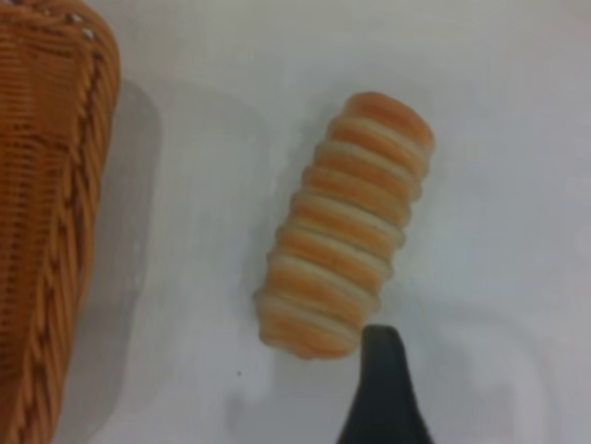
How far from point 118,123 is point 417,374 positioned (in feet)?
0.718

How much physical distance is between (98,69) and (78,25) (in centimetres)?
2.3

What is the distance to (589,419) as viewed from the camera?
311 mm

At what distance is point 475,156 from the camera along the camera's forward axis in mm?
337

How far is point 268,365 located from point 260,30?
19.8 centimetres

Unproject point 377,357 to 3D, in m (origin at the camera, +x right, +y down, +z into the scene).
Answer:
(0.016, 0.025, 0.106)

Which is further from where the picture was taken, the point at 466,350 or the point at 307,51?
the point at 307,51

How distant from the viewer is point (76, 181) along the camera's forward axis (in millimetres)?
224

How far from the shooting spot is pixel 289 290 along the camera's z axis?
0.275 m

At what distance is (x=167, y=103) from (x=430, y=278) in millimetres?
182

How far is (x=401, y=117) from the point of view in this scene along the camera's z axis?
0.295 meters

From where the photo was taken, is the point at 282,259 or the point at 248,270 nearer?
the point at 282,259

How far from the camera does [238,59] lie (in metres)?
0.338

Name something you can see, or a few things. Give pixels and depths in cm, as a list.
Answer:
- long bread (346, 228): 27.8 cm

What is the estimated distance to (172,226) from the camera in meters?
0.314

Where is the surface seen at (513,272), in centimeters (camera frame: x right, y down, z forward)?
(12.8, 2.7, 32.5)

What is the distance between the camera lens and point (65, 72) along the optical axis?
0.845 feet

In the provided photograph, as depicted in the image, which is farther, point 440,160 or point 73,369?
point 440,160
